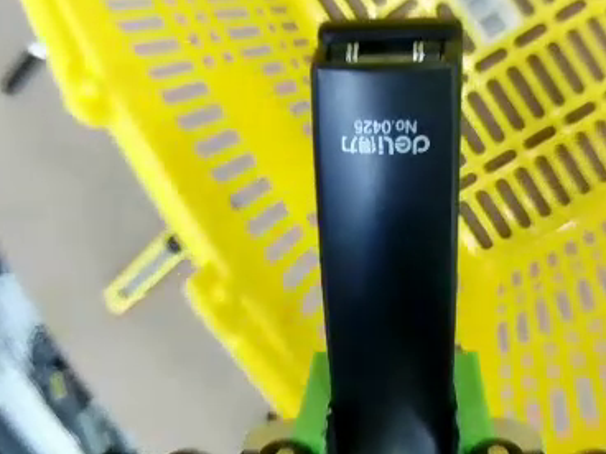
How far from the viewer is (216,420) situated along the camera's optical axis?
1.592 ft

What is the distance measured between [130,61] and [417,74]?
0.156m

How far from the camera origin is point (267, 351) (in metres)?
0.207

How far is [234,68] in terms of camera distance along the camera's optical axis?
0.884 ft

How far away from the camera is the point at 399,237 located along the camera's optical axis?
0.343 ft

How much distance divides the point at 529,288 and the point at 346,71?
250 millimetres

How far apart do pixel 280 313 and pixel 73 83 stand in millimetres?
112

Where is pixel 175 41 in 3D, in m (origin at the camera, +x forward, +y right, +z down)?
(0.245, -0.056, -0.078)

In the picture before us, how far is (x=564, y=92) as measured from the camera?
1.029 feet

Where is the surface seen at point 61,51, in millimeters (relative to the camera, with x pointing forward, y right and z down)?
(202, -90, -62)

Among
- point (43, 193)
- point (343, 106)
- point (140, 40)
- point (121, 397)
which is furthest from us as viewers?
point (121, 397)

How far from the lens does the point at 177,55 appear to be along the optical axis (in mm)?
243

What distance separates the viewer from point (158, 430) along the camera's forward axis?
0.514 metres

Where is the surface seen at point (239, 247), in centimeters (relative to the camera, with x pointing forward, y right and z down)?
(21.9, -2.3, 0.8)

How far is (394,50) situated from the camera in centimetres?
10.5

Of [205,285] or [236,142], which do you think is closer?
[205,285]

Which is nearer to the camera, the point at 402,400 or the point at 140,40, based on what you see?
the point at 402,400

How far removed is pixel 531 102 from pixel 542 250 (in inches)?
3.48

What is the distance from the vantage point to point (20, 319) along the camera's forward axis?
2.491 feet

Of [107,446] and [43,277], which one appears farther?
[107,446]

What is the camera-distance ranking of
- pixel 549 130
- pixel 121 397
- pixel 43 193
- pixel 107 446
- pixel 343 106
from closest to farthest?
pixel 343 106, pixel 549 130, pixel 43 193, pixel 121 397, pixel 107 446

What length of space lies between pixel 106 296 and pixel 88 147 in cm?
12.5

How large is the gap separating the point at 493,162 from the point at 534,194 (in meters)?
0.032
